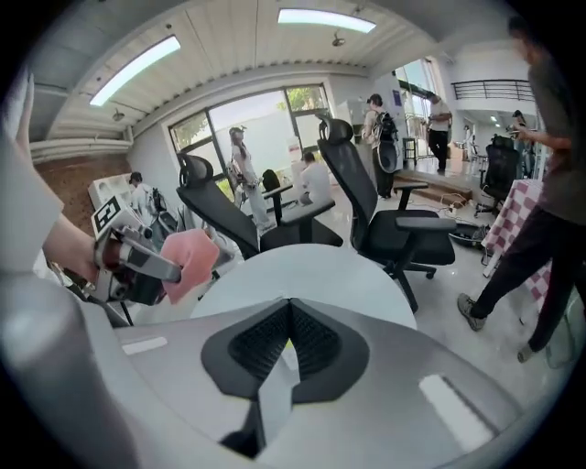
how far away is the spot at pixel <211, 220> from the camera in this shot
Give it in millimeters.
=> 504 millimeters
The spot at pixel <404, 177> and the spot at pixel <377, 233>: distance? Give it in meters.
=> 2.724 meters
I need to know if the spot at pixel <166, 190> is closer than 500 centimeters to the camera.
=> yes
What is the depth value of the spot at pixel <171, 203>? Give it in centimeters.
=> 274.4 centimeters
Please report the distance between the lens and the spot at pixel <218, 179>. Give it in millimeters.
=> 3015 millimeters
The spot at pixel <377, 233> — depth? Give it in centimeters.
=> 72.0 centimeters
